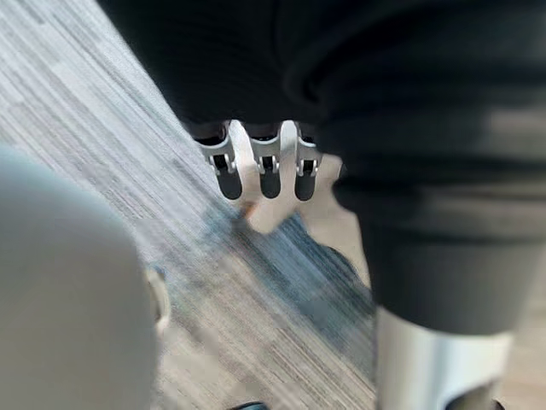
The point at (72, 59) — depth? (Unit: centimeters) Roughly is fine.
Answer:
Around 56 centimeters.
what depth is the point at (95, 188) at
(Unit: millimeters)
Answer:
Close to 530 millimeters.
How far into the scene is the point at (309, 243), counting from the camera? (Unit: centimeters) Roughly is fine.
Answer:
It's 61 centimeters away.
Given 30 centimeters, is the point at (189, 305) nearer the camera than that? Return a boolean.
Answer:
False
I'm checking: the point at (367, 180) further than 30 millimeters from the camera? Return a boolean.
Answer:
True
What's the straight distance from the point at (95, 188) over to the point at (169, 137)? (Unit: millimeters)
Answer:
183 millimeters or so.
